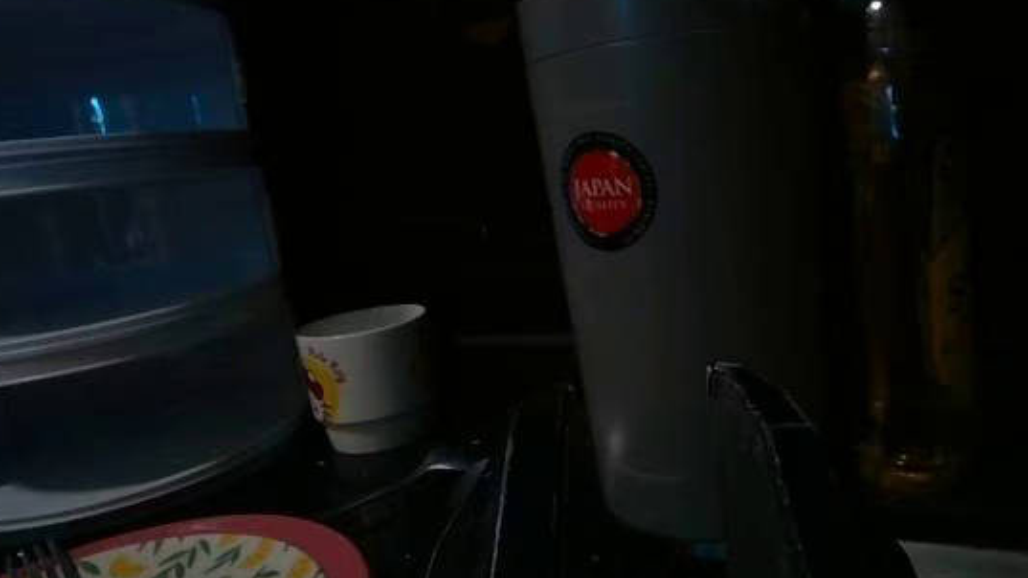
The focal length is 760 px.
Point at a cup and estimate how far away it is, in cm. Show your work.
Location: (364, 358)
Opposite edges: (308, 393), (428, 368)
Size in the image = sqrt((428 - 308)**2 + (393 - 368)**2) = 123 px
Actual size ~ 7.7 cm
Depth = focal length * actual size / size in the image = 760 * 7.7 / 123 = 47.6 cm
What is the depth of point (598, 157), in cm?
30.8
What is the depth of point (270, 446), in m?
0.489
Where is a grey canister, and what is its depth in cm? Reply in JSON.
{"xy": [667, 83], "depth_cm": 29.4}
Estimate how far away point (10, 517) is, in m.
0.408
